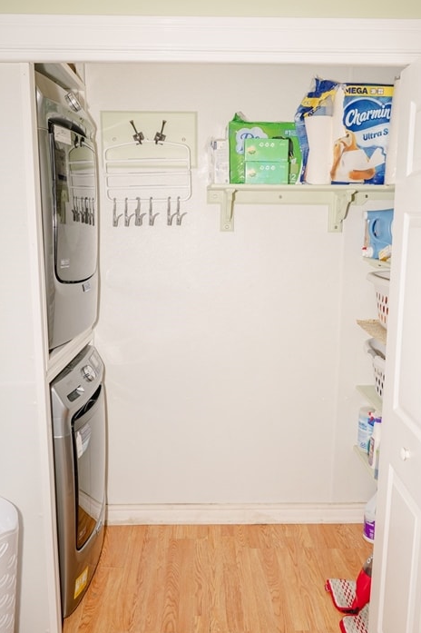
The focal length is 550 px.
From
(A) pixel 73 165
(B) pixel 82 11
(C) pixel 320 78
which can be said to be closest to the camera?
(B) pixel 82 11

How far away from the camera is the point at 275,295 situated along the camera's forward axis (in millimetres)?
2613

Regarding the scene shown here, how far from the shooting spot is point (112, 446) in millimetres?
2733

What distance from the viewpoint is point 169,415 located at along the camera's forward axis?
2713 mm

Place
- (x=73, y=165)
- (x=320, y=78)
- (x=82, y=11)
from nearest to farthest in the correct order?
(x=82, y=11) → (x=73, y=165) → (x=320, y=78)

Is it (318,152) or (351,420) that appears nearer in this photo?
(318,152)

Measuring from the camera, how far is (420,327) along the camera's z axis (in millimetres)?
1459

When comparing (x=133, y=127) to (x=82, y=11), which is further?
(x=133, y=127)

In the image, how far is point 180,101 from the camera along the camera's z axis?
2.44 metres

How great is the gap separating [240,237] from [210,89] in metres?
0.66

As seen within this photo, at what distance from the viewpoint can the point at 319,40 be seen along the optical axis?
1.44m

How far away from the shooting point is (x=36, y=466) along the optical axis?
1.82 m

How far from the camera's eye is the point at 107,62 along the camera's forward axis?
148cm

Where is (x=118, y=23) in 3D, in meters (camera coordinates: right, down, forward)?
(-0.24, -0.75, 1.42)

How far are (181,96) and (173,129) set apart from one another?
14 centimetres

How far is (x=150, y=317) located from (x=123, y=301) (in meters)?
0.14

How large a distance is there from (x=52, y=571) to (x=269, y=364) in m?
1.31

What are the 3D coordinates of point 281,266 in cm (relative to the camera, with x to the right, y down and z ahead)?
(33, -23, 259)

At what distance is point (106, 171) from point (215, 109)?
555mm

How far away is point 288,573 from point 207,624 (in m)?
0.46

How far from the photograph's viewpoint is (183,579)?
2.33 metres

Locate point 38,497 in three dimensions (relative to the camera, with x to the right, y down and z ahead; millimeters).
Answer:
(-571, 599, 1843)
